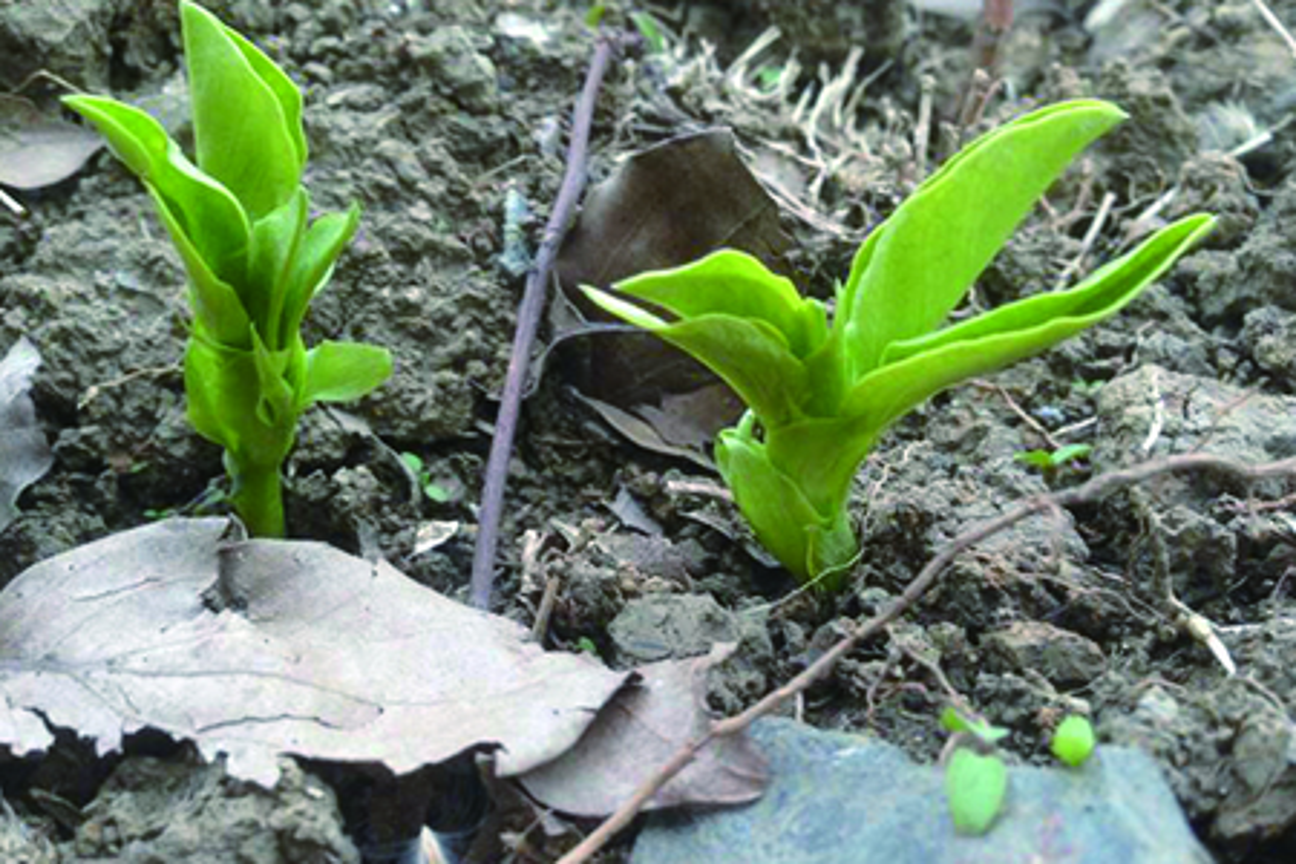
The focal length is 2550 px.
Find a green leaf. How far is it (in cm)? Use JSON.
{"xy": [1012, 329], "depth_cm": 27.9}
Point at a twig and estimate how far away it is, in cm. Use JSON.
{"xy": [531, 321], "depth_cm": 34.7}
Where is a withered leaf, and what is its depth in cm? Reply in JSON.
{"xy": [658, 237], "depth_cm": 35.2}
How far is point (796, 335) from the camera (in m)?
0.287
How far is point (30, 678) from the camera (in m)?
0.289
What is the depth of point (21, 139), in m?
0.361
